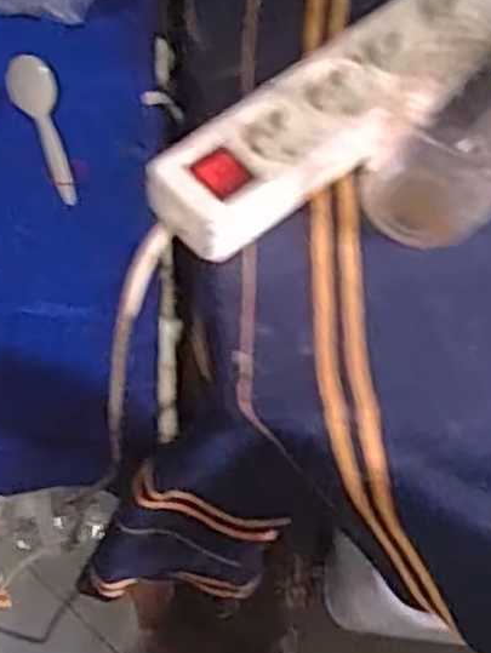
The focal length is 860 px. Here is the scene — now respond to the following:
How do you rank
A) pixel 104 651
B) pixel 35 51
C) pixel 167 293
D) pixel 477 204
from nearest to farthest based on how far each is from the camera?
1. pixel 477 204
2. pixel 167 293
3. pixel 35 51
4. pixel 104 651

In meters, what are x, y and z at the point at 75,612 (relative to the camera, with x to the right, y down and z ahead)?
(-0.249, 0.421, 1.234)

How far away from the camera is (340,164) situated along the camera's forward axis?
0.475 metres

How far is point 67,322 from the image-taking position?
63.0 cm

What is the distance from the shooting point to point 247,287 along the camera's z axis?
1.518 feet

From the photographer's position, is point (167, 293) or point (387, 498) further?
point (167, 293)

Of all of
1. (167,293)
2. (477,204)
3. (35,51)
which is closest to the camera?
(477,204)

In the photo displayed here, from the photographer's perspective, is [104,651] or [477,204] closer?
[477,204]

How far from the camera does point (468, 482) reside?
0.457 m

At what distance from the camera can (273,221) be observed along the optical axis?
463mm

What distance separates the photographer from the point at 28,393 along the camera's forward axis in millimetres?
596

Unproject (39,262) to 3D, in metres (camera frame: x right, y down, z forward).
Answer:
(-0.158, -0.049, 0.646)

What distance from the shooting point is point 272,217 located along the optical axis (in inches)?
18.20

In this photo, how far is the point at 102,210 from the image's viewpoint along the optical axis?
67.0 cm

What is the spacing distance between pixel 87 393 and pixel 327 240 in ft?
0.727

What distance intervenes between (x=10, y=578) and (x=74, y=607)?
10.3cm

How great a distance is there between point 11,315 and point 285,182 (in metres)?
0.265

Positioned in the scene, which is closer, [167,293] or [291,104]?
[291,104]

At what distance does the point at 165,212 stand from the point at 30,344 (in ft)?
0.719

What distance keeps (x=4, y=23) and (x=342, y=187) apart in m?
0.391

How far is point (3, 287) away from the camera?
63.2 cm

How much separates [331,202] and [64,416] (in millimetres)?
240

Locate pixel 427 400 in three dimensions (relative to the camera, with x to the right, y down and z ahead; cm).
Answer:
(8.9, 3.8, 45.5)
